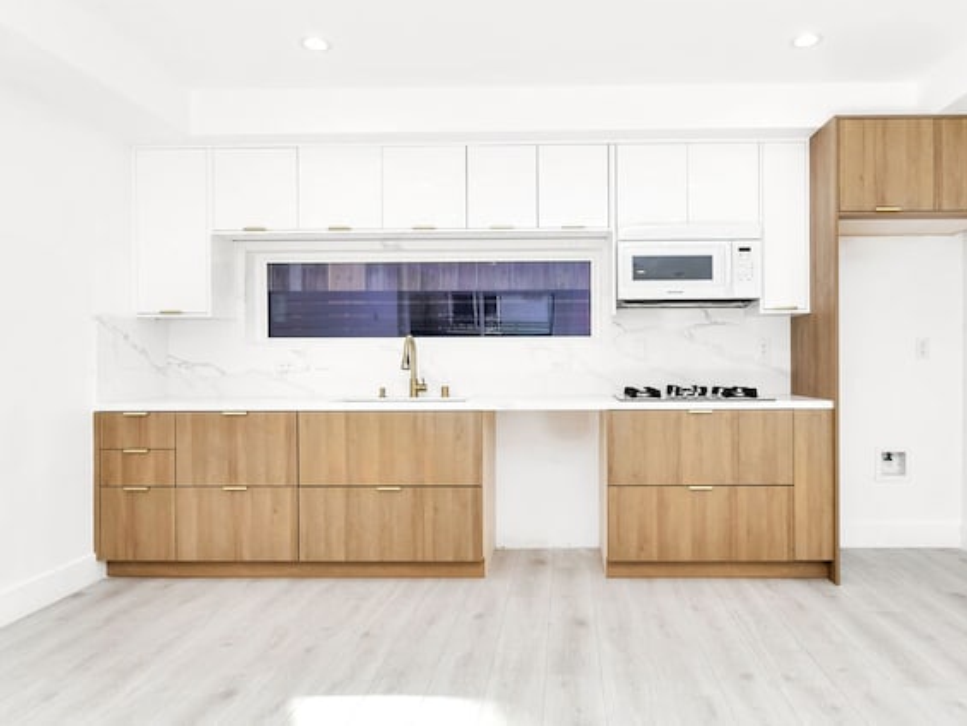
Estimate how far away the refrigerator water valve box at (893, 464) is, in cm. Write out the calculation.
Edge pixels: (876, 466), (907, 466)
Physical span ≈ 18.5 cm
Apparent span = 907 - 876 = 31 px
Focal length ≈ 670 px
Distance = focal length * physical span / apparent span = 670 * 18.5 / 31 = 399.8 cm
